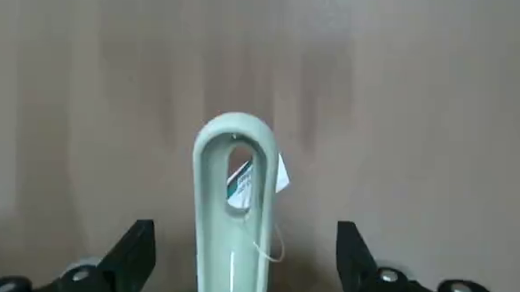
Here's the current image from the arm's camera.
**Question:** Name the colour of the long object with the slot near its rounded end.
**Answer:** Pale green

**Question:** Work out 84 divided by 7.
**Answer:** 12

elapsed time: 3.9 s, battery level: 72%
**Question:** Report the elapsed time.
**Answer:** 3.9 s

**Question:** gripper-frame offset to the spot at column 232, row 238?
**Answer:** Left by 0.007 meters, down by 0.003 meters and back by 0.002 meters

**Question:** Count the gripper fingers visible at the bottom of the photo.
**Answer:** There are two gripper fingers visible.

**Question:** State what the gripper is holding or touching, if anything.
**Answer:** Nothing

